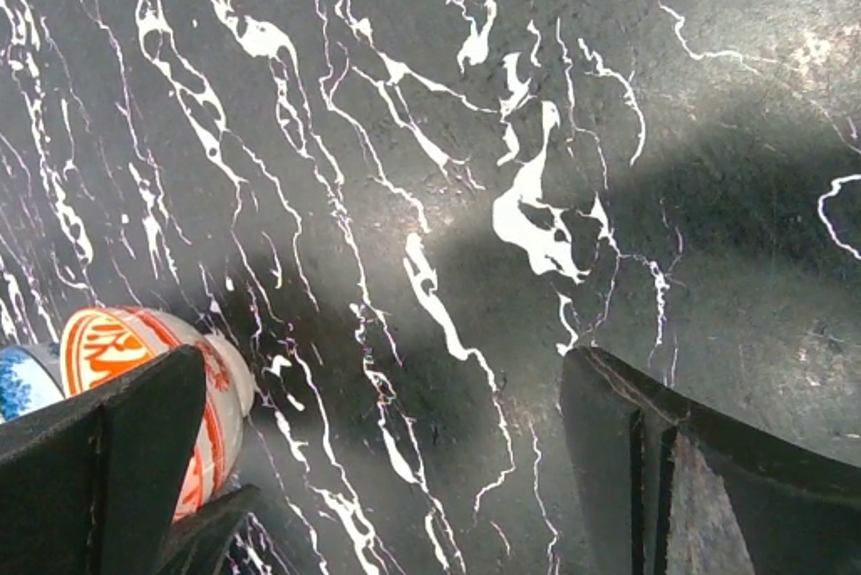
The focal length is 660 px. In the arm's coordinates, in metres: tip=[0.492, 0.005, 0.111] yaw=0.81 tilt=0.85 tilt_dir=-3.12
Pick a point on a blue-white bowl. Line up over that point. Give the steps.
Blue-white bowl: pixel (27, 381)
Where the gripper would land: (561, 265)
Error right in the picture ~ -0.336 m
Error up in the picture ~ -0.130 m
Picture right, in the arm's axes = (cos(yaw), sin(yaw)) = (cos(0.81), sin(0.81)) = (0.689, 0.724)
Picture up, in the arm's axes = (-sin(yaw), cos(yaw)) = (-0.724, 0.689)
Move = error right * picture right + error up * picture up = -0.336 * (0.689, 0.724) + (-0.130) * (-0.724, 0.689) = (-0.137, -0.333) m
Goal = tip + move = (0.492, 0.005) + (-0.137, -0.333) = (0.355, -0.328) m
Length of the move = sqrt((-0.137)**2 + (-0.333)**2) = 0.360 m
Lined up before moving (within 0.02 m)? 0.360 >= 0.02, so no
